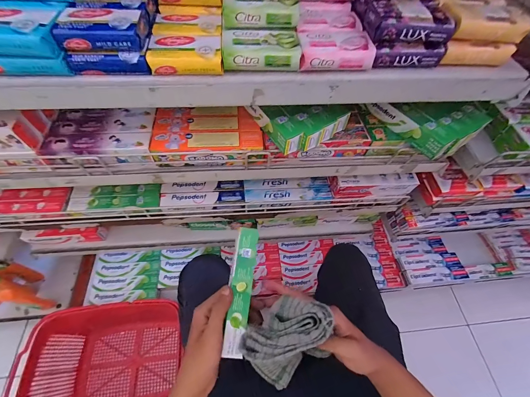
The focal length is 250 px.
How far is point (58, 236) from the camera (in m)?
0.584
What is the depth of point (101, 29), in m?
0.235
